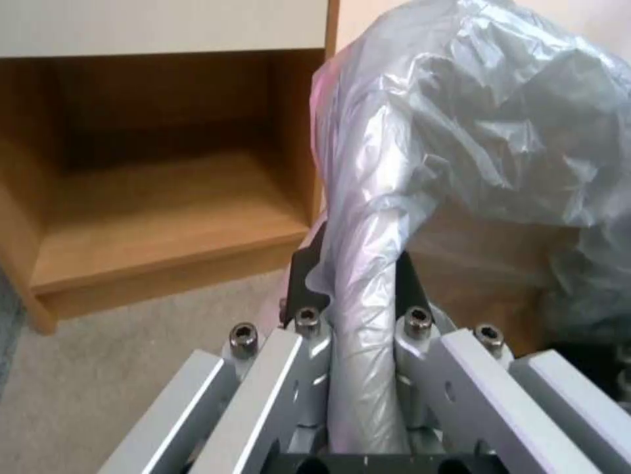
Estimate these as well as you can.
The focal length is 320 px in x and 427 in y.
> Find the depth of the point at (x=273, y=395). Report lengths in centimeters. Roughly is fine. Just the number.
7
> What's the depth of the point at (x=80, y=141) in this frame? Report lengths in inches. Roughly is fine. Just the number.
23
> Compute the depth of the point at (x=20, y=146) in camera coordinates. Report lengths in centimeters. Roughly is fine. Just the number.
41
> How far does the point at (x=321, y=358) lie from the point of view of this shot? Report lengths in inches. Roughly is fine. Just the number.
4
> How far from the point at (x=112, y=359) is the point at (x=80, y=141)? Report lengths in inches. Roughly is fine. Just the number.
14
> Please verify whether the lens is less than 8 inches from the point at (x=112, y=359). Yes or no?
No.
